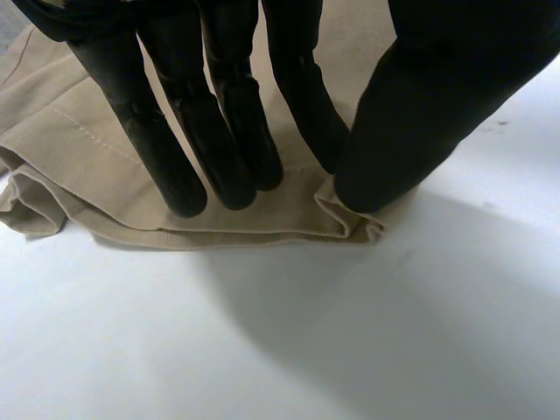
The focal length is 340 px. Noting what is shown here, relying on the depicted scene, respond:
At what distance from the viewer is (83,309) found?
150 millimetres

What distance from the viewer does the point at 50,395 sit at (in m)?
0.13

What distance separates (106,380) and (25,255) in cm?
9.8

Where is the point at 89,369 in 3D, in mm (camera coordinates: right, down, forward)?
(-74, 61, 131)

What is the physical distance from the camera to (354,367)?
10.7 centimetres

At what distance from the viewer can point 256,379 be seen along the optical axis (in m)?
0.12

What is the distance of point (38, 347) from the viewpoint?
0.15m

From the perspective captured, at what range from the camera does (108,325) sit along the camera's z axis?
141 mm

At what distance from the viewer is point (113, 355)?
132mm

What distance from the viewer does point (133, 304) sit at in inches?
5.63

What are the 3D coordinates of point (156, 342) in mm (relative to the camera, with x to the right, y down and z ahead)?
(-47, 49, 129)

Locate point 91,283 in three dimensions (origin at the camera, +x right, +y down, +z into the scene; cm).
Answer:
(-8.8, 3.3, 15.8)

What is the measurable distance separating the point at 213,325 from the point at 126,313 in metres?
0.04

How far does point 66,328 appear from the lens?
0.483ft
